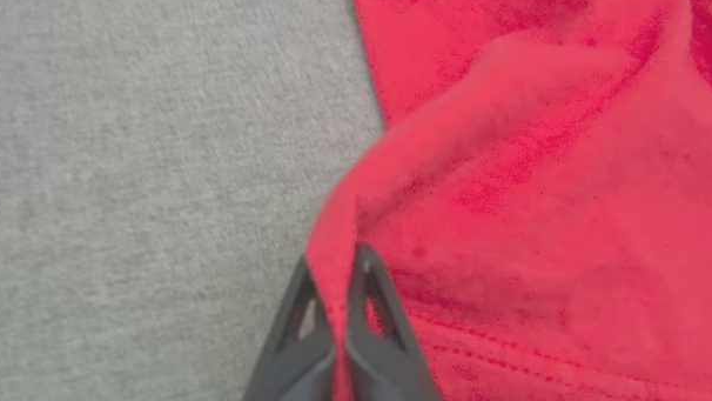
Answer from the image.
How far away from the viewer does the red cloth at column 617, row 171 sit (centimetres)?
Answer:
15.4
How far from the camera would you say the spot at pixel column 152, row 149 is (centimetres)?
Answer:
15.7
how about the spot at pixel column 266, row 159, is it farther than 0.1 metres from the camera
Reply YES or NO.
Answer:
YES.
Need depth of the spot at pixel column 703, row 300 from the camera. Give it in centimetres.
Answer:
14.8
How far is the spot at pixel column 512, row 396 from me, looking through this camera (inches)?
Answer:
5.2
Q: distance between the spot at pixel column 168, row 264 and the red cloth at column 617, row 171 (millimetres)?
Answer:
119
